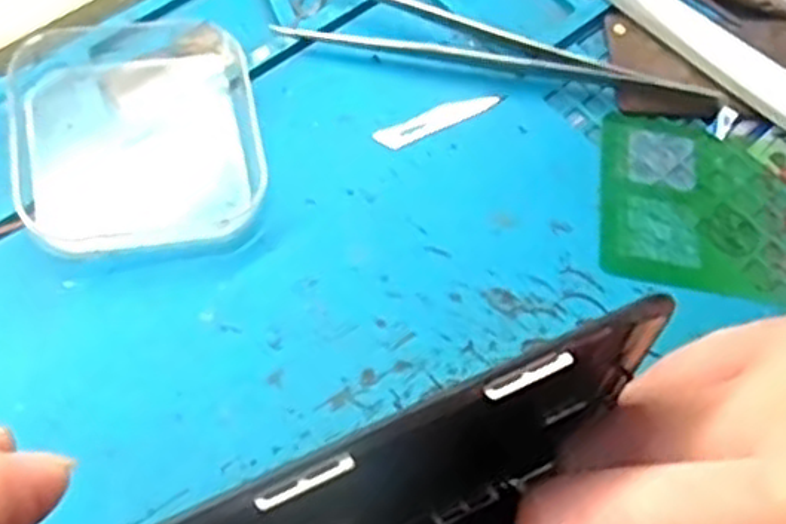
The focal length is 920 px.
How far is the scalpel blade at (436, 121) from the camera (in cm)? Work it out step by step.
Opposite edges: (380, 145), (499, 96)
Actual size: about 3.7 cm
Size in the image = sqrt((499 - 380)^2 + (145 - 96)^2) = 129 px
Distance = focal length * actual size / size in the image = 920 * 3.7 / 129 = 26.4 cm
